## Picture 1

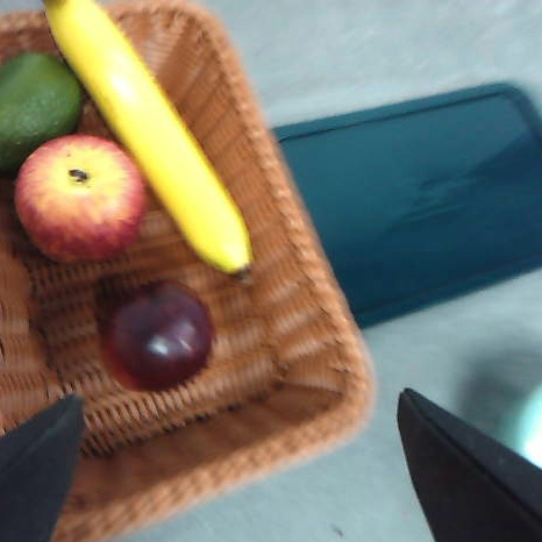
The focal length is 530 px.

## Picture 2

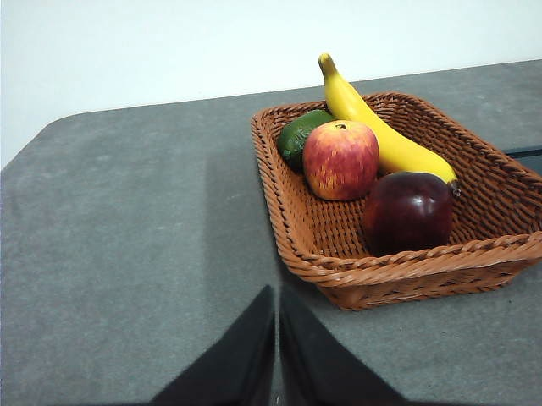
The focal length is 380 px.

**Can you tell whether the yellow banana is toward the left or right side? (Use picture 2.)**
Right

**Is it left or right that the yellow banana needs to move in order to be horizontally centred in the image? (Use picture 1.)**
Right

